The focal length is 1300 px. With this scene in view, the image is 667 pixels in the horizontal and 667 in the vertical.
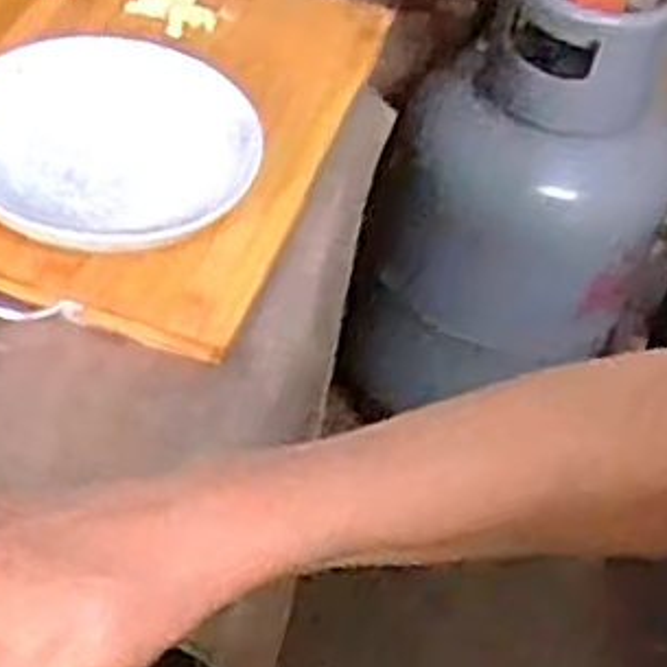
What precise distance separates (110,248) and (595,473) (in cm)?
42.0

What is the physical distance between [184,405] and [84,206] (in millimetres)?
142

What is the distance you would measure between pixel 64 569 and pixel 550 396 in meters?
0.158

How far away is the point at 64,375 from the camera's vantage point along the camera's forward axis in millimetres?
720

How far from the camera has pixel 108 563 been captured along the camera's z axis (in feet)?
1.155

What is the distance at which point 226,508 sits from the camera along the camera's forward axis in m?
0.359

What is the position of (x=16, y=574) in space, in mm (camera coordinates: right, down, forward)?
(-87, 66, 348)

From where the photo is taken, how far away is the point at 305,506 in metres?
0.363

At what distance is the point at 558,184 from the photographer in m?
1.457

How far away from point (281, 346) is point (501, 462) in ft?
1.346

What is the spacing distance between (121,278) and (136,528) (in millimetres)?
430

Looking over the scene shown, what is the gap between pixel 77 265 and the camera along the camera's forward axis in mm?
765

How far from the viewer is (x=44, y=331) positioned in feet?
2.447

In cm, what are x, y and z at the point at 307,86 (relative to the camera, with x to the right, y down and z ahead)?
(-2.0, -17.1, 92.7)

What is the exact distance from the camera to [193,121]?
2.671 ft

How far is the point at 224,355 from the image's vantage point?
755 millimetres

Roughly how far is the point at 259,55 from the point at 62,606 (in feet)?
2.119

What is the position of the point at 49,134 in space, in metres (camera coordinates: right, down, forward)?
(-0.174, -0.121, 0.790)
